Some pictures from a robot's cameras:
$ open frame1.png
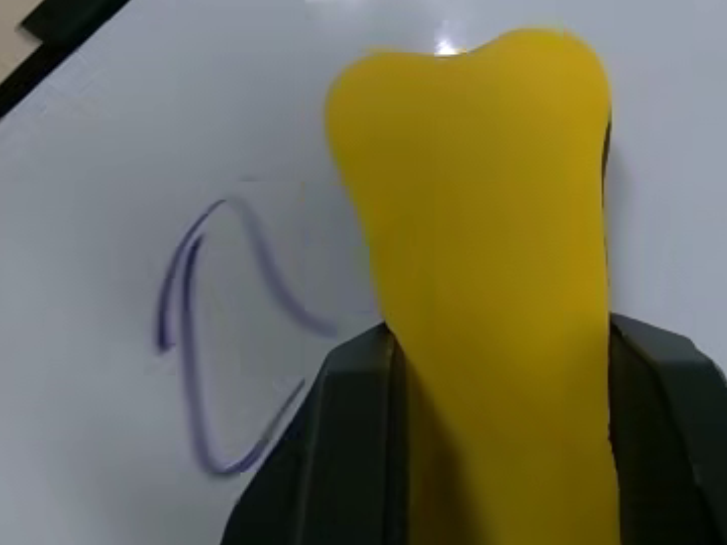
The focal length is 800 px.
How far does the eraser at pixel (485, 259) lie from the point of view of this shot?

3.6 in

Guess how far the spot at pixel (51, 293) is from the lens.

5.4 in

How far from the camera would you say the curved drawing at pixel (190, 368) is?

5.1 in

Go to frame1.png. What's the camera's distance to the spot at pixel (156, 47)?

5.4 in

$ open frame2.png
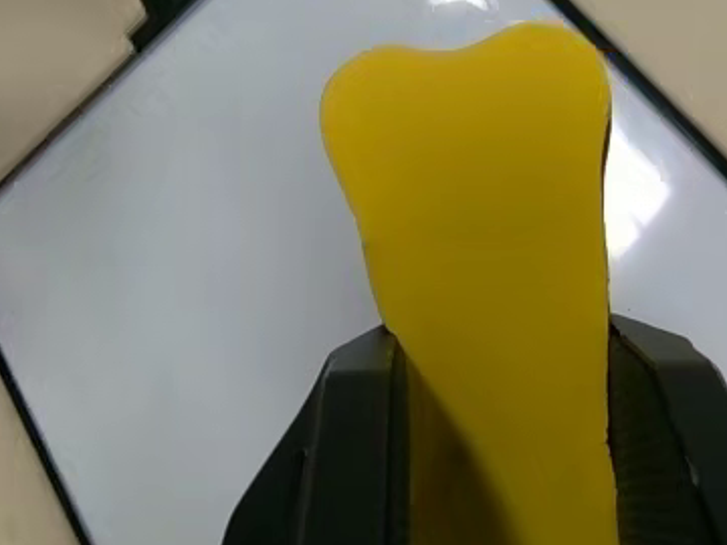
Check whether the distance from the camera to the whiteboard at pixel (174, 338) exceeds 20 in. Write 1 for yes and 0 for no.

0

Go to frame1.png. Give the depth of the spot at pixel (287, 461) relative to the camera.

3.0 in

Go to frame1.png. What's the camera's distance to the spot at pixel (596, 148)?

3.7 in

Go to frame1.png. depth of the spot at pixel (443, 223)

3.6 in

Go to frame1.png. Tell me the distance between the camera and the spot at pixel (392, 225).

3.7 in

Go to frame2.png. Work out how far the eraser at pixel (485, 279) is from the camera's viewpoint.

3.5 in

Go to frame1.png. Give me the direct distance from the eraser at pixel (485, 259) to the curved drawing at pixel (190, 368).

2.3 in

